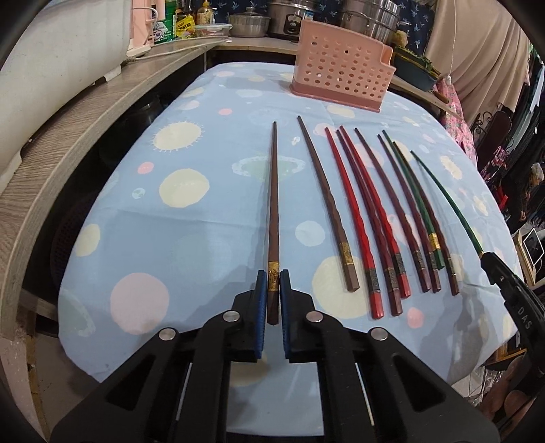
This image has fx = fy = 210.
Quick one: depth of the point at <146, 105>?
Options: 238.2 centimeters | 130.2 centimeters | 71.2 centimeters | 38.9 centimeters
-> 38.9 centimeters
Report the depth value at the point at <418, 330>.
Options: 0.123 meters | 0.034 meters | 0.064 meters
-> 0.123 meters
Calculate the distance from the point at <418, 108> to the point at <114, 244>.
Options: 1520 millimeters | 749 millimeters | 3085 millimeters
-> 749 millimeters
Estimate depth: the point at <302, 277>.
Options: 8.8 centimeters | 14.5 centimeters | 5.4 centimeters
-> 14.5 centimeters
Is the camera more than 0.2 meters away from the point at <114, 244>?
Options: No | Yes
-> No
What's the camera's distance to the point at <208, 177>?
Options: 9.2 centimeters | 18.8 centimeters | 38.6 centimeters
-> 18.8 centimeters
